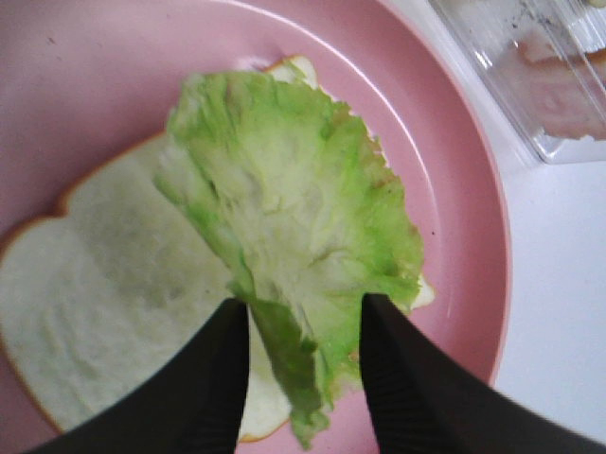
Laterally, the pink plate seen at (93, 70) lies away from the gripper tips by 7 cm left.
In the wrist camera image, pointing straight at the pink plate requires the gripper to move up.
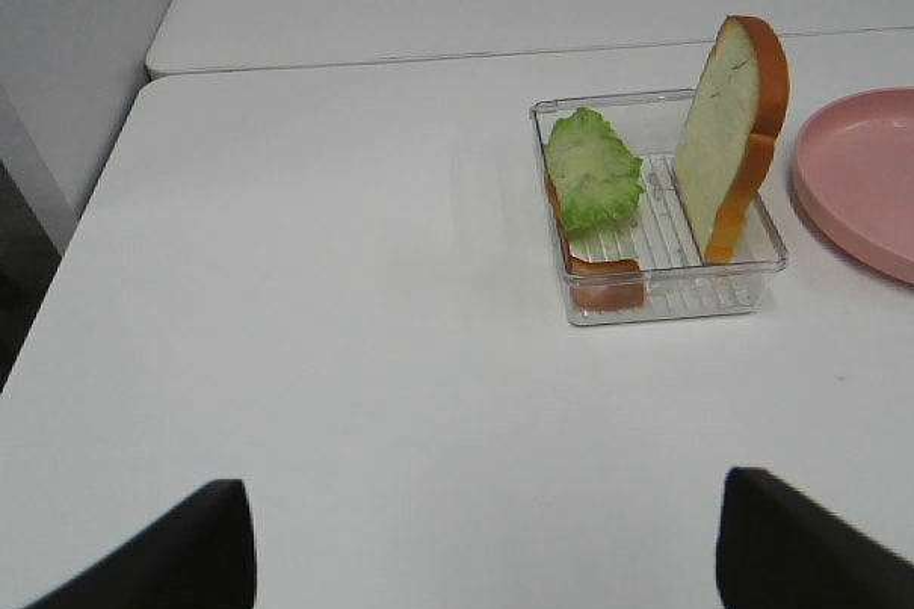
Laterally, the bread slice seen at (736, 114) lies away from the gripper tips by 16 cm right.
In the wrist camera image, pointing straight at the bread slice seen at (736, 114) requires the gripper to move up.
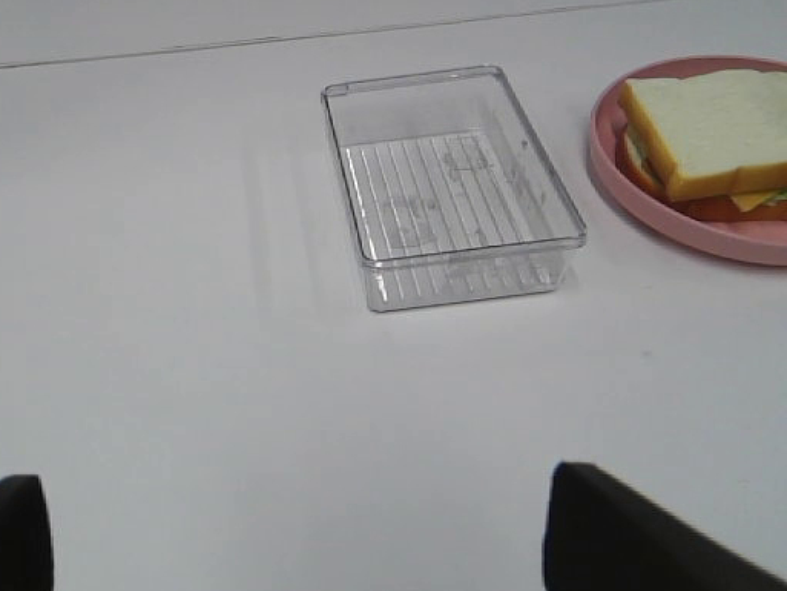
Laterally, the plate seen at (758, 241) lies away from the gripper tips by 29 cm right.
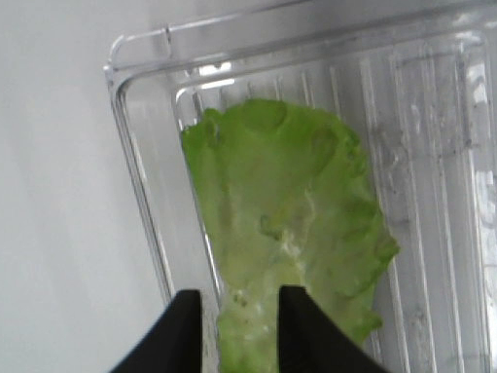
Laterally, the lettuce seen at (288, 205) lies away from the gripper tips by 2 cm right.
